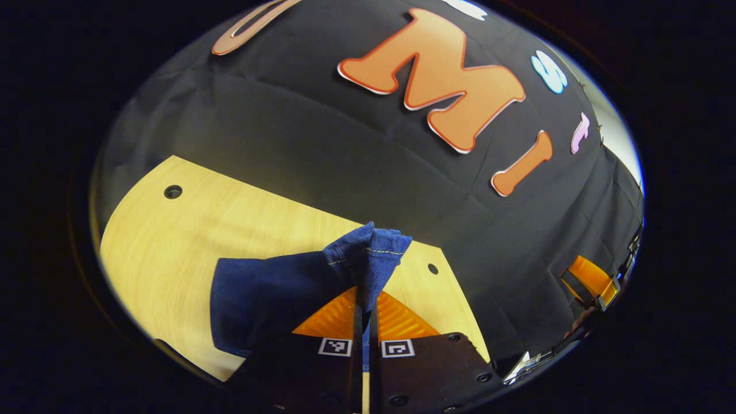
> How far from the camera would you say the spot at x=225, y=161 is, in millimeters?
376
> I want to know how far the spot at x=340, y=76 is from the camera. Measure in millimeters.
259
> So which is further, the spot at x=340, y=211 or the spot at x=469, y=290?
spot at x=469, y=290
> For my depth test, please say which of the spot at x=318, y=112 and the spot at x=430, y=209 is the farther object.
spot at x=430, y=209
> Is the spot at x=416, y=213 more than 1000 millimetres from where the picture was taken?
No
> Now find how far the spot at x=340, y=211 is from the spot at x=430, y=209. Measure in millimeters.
297
